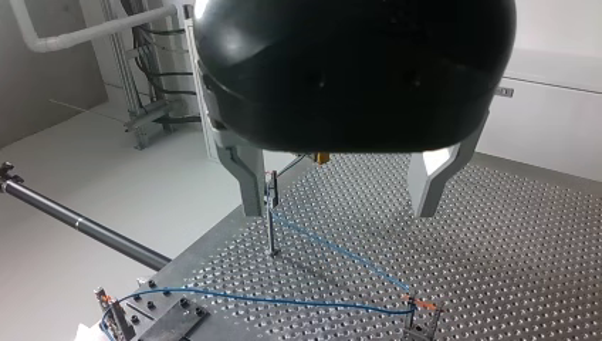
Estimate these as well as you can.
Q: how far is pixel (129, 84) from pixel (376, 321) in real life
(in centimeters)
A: 205.1 cm
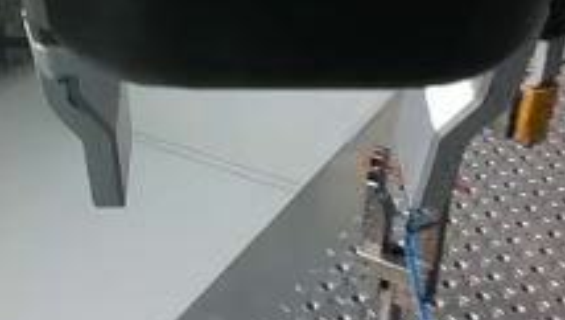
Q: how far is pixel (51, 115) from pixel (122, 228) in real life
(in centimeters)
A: 52.8 cm
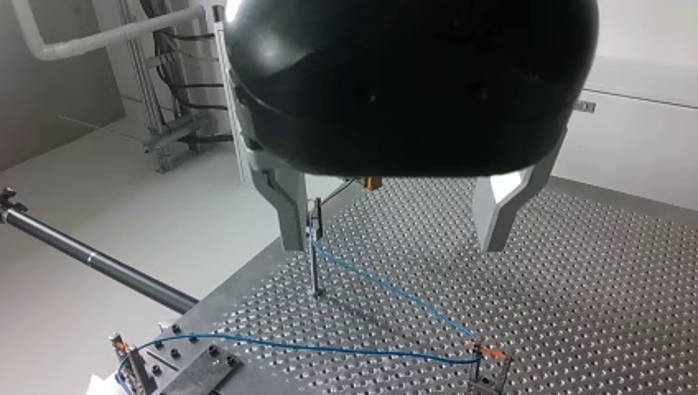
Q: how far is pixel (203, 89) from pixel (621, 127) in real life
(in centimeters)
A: 180.7 cm
